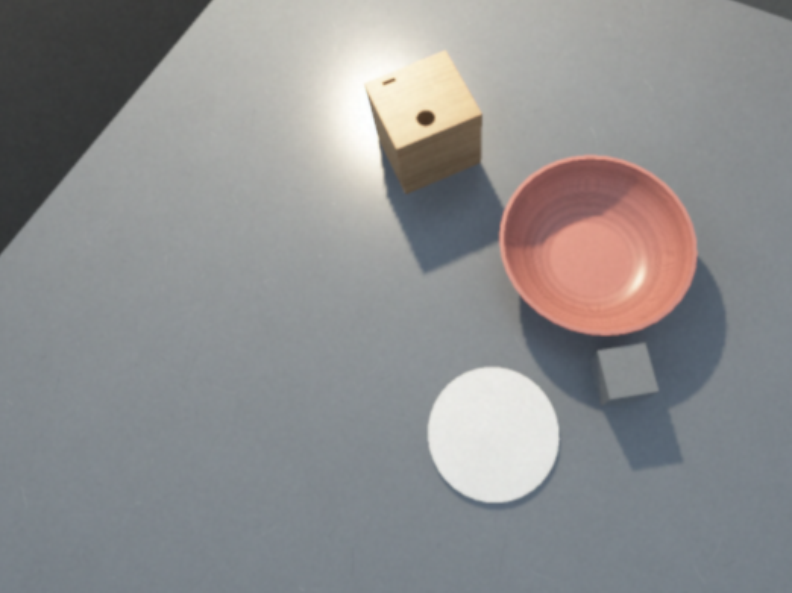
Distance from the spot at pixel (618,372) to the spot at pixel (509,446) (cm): 10.0
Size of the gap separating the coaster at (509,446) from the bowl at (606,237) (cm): 5.2
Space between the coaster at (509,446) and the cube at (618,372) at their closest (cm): 3.7
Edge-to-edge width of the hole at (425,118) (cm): 1.6
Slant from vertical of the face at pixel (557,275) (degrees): 87
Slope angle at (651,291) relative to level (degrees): 45
